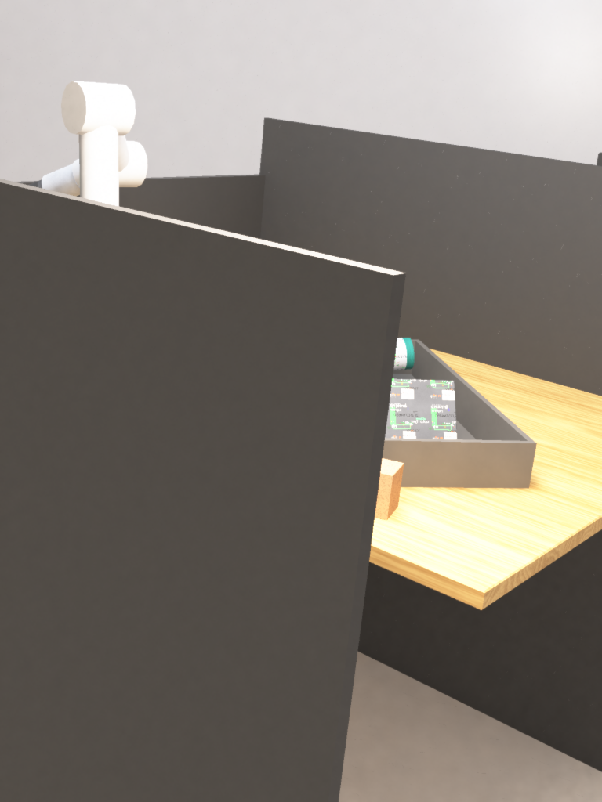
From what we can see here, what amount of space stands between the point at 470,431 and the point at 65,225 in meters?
0.91

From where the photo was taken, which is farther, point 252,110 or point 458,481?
point 252,110

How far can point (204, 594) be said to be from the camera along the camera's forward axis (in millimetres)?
1166

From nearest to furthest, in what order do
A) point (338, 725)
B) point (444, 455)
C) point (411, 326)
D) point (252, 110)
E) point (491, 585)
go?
point (338, 725)
point (491, 585)
point (444, 455)
point (411, 326)
point (252, 110)

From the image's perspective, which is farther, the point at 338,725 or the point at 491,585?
the point at 491,585

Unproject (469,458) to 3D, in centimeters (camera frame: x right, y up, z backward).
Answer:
(25.6, -8.8, -160.8)

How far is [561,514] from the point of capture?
1.56m

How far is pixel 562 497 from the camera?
162.9 cm

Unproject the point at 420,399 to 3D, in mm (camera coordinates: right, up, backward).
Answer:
(194, 2, -1712)

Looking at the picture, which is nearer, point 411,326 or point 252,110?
point 411,326

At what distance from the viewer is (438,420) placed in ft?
5.62

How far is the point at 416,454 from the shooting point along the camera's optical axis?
158.8cm

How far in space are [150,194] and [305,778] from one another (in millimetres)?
1543

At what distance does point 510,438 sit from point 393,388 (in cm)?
20.5

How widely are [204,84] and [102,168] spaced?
3.64 meters

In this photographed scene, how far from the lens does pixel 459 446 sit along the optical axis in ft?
5.24

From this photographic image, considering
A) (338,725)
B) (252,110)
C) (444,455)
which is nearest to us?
(338,725)

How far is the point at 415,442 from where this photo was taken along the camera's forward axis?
1.58 metres

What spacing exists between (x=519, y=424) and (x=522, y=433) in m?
0.30

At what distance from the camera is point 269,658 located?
112.1 cm

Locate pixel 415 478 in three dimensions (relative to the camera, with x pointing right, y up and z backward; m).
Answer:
(0.174, -0.118, -1.601)

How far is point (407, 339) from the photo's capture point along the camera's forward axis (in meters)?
2.04

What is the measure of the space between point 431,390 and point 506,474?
190 millimetres
